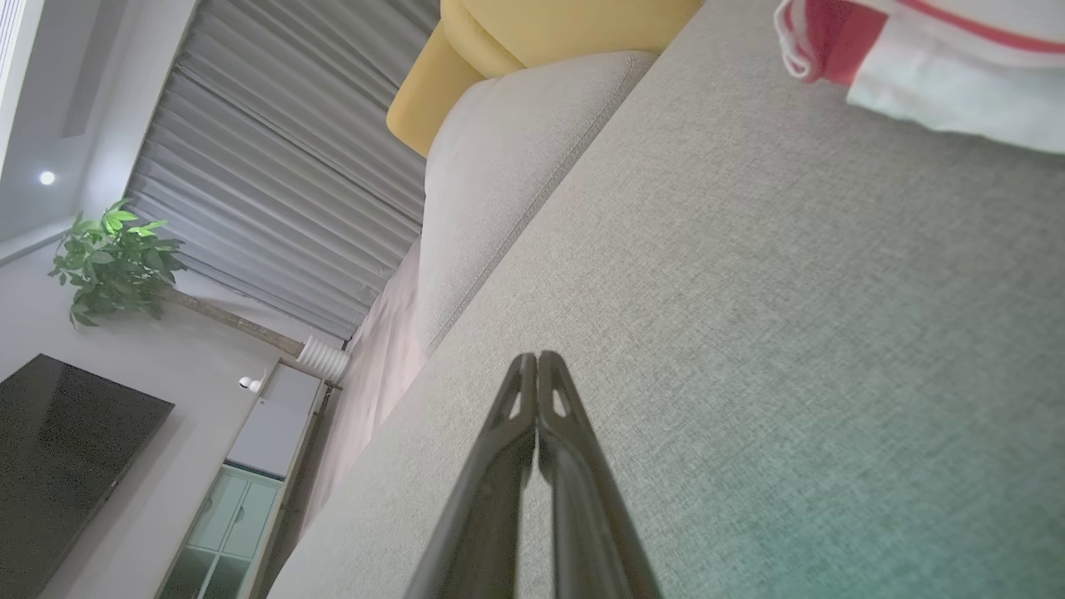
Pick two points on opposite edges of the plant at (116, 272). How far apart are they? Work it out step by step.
Actual size ≈ 70.6 cm
Edges: (108, 209), (122, 313)
Size in the image = √((122 − 108)² + (313 − 209)²) = 105 px
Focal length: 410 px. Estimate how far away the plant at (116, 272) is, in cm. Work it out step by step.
Depth = focal length × actual size ÷ size in the image = 410 × 70.6 ÷ 105 = 275.7 cm
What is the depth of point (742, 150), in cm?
19.4
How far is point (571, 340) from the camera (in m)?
0.227
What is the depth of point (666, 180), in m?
0.230
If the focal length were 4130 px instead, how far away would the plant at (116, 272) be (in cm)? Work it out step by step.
Depth = focal length × actual size ÷ size in the image = 4130 × 70.6 ÷ 105 = 2776.9 cm
